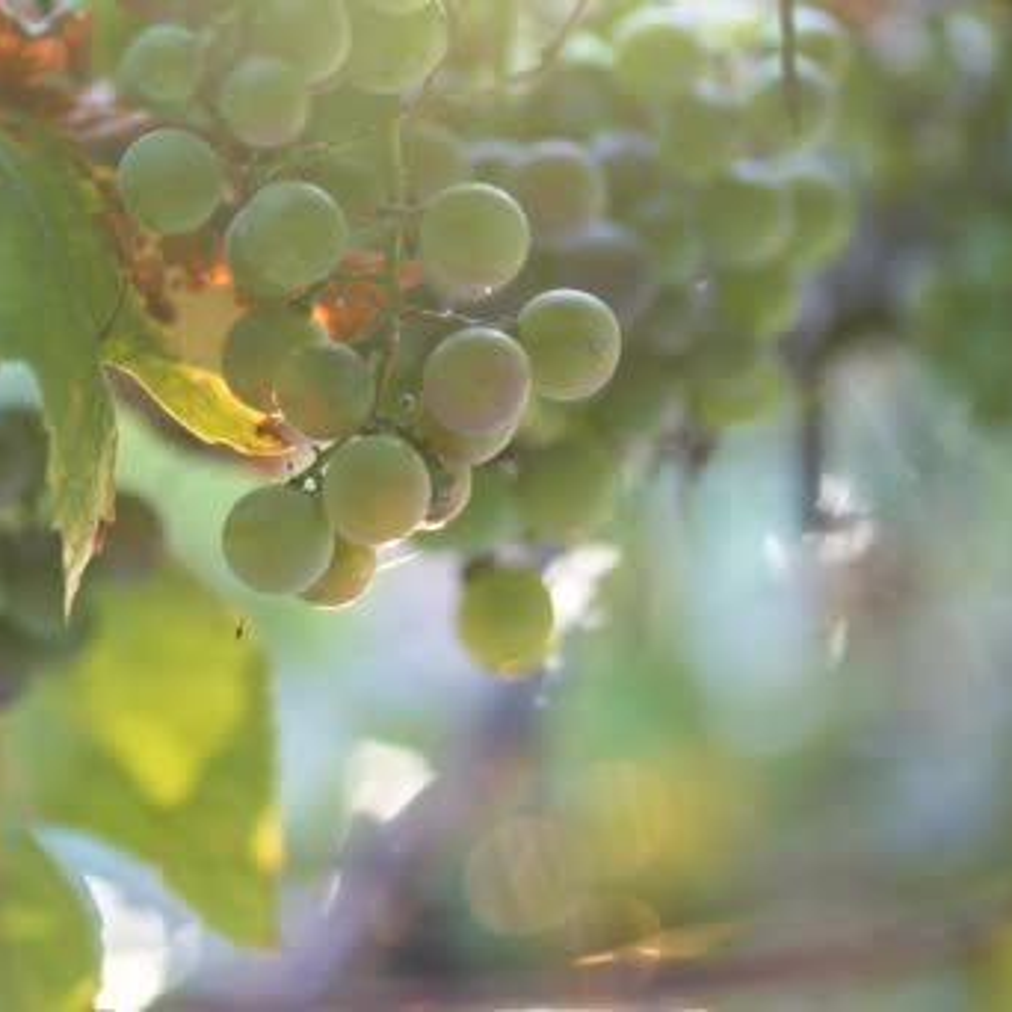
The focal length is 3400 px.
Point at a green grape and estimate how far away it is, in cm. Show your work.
Position in the image: (285, 241)
Opposite edges: (235, 279), (332, 202)
Apparent size = sqrt((332 - 235)^2 + (279 - 202)^2) = 124 px
Physical size ≈ 1.4 cm
Distance = focal length * physical size / apparent size = 3400 * 1.4 / 124 = 38.4 cm
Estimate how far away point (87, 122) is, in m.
0.433
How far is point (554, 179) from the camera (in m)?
0.438
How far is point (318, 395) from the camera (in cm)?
39.0
